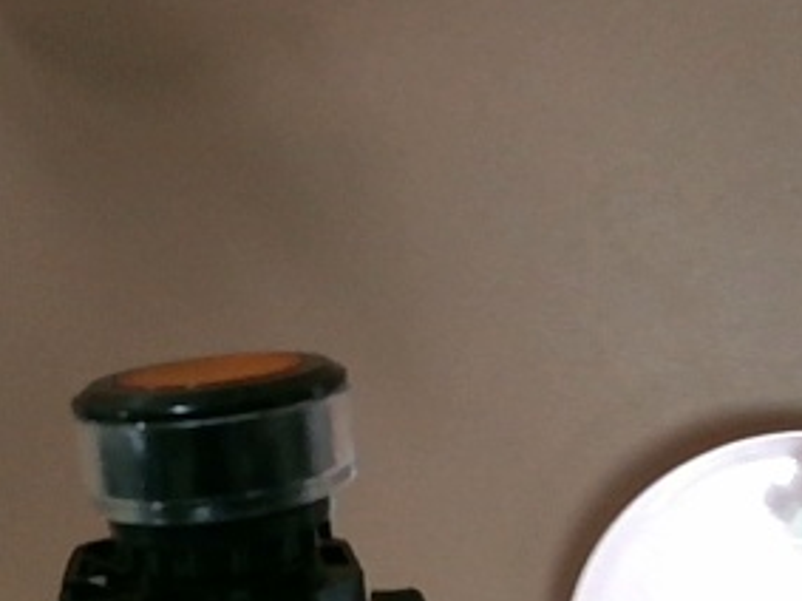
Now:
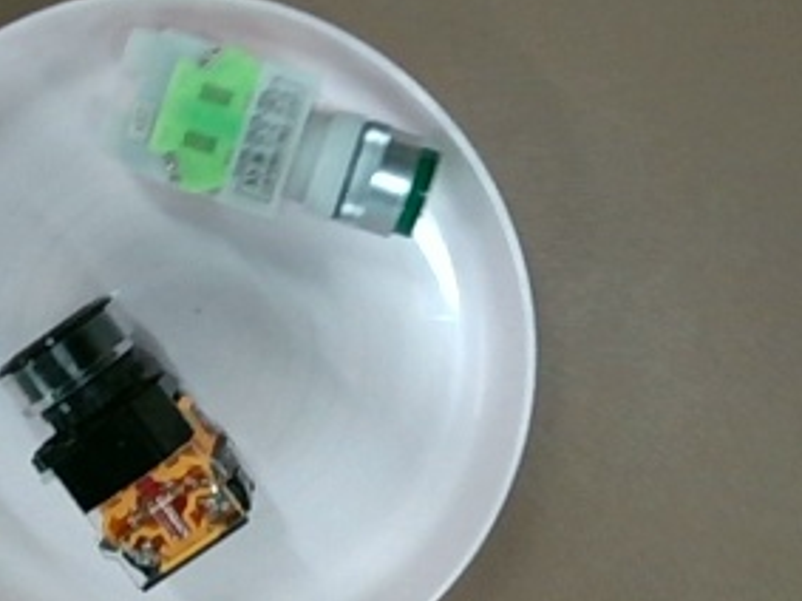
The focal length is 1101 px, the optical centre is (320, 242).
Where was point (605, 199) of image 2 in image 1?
out of view
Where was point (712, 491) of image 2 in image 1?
out of view
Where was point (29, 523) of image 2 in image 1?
out of view
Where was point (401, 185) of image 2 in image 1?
out of view
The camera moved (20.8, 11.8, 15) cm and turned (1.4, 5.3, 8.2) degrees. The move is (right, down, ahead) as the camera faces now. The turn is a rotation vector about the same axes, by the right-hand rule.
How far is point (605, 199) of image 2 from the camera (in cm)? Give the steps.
In image 1: out of view, so can't triangulate
Estimated depth ~ 29.2 cm
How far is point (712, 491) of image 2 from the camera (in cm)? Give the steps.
In image 1: out of view, so can't triangulate
Estimated depth ~ 29.4 cm
